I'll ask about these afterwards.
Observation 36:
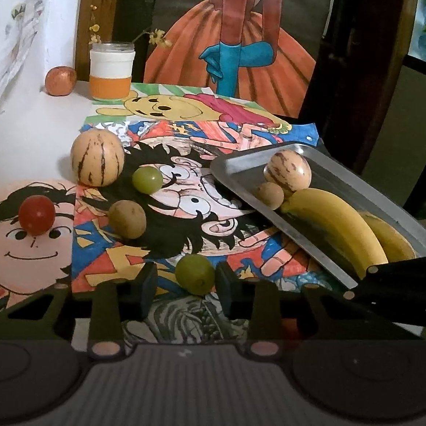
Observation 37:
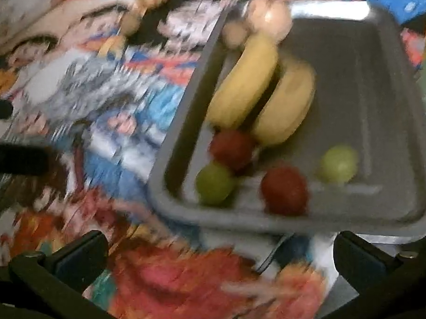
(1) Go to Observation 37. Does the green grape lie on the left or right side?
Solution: right
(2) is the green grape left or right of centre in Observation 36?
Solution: left
